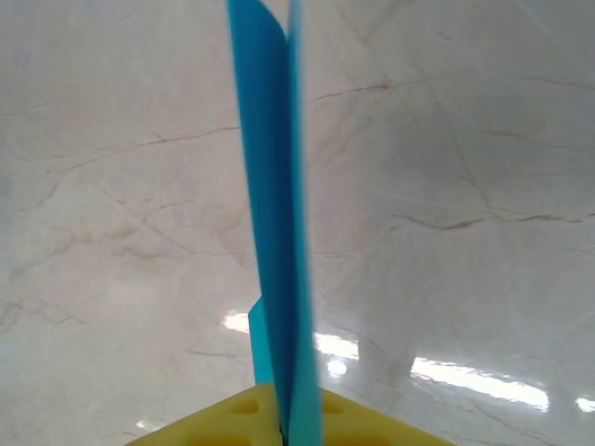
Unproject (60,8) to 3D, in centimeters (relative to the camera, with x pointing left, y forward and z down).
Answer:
(10.8, 20.0, -9.8)

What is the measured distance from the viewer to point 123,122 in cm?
19.8

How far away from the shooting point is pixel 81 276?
22.7 centimetres

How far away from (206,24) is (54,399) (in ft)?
0.757

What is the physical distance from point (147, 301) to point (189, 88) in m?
0.103

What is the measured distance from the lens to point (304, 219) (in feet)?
0.564

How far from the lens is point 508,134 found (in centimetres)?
14.3

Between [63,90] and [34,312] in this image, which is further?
[34,312]

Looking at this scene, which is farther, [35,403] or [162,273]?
[35,403]

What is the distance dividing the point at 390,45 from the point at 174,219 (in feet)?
0.373

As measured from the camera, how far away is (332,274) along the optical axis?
174 mm

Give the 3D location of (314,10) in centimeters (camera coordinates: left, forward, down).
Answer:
(-0.6, 15.8, -7.4)

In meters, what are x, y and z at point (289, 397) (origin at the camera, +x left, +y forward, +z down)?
(0.002, 0.080, 0.032)

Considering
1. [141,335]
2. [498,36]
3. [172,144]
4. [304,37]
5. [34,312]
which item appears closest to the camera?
[498,36]

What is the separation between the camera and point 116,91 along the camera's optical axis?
0.196 metres

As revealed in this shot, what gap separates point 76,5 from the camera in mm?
196

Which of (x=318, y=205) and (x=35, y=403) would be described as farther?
(x=35, y=403)

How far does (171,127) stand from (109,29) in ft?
0.169

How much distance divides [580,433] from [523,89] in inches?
4.58

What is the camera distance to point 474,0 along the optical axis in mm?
140

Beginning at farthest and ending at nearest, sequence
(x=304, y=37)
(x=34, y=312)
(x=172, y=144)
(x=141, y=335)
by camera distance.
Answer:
1. (x=34, y=312)
2. (x=141, y=335)
3. (x=172, y=144)
4. (x=304, y=37)

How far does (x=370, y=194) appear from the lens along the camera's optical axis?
0.534ft

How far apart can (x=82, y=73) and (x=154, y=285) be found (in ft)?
0.340
